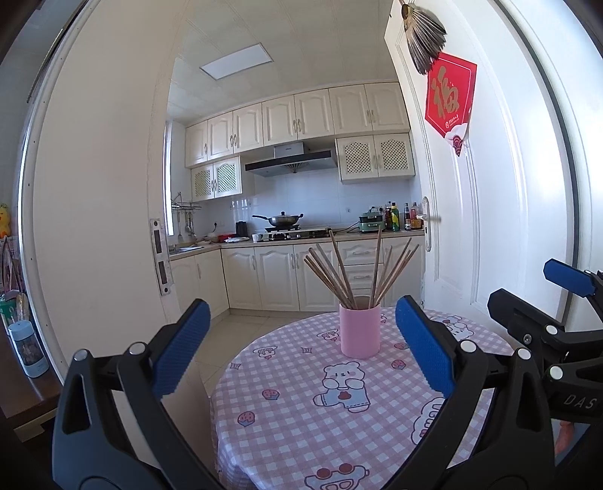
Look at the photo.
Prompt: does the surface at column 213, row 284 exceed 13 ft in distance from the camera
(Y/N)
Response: N.

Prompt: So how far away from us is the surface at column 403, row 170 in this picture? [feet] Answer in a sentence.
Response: Along the camera's viewing axis, the surface at column 403, row 170 is 6.7 ft out.

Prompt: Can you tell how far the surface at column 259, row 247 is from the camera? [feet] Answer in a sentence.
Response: Looking through the camera, the surface at column 259, row 247 is about 7.2 ft away.

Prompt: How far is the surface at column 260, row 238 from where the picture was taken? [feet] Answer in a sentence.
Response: From where the picture was taken, the surface at column 260, row 238 is about 7.8 ft away.

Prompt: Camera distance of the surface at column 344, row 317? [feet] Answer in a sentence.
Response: The depth at the surface at column 344, row 317 is 1.3 ft.

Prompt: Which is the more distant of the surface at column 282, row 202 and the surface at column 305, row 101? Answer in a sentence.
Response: Of the surface at column 282, row 202 and the surface at column 305, row 101, the one sitting further away is the surface at column 282, row 202.

